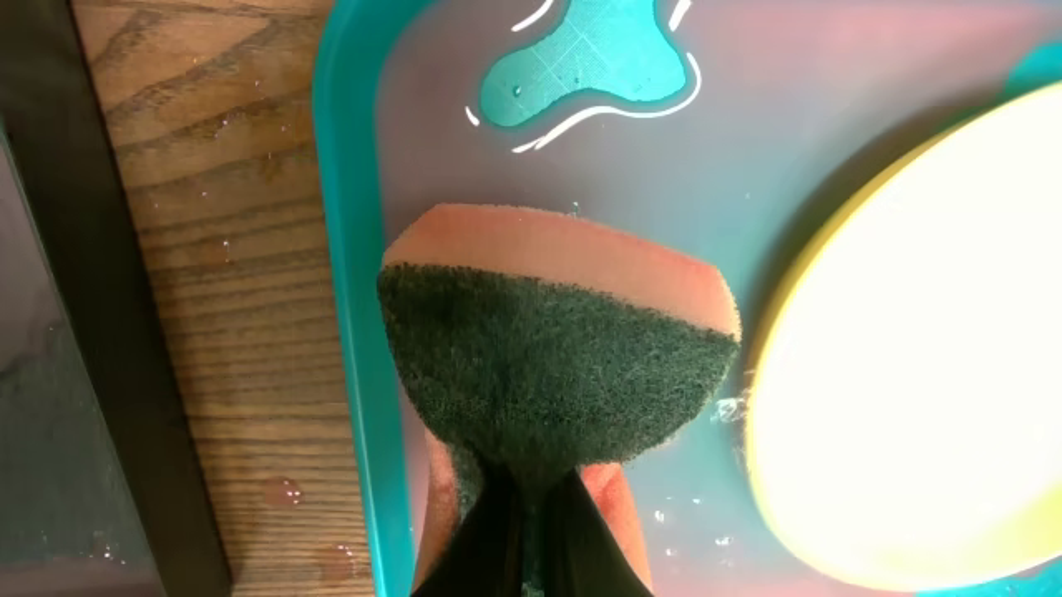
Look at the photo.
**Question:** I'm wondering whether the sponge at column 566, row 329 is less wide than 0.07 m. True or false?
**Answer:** true

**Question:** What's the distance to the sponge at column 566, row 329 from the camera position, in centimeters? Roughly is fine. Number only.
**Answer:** 8

